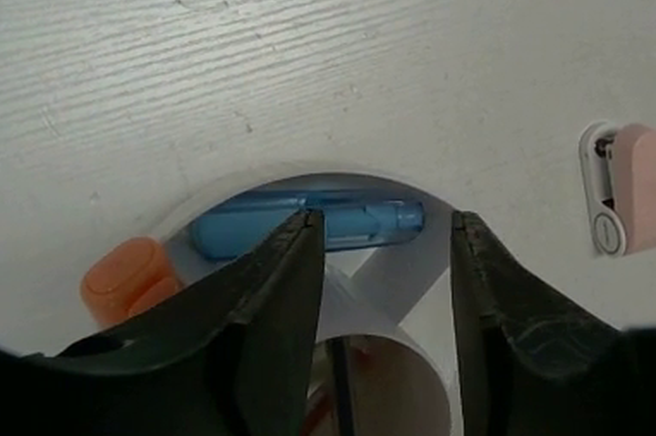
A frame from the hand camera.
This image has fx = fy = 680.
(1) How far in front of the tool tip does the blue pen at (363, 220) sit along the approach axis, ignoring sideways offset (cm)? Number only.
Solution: 5.5
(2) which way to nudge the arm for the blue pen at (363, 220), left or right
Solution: left
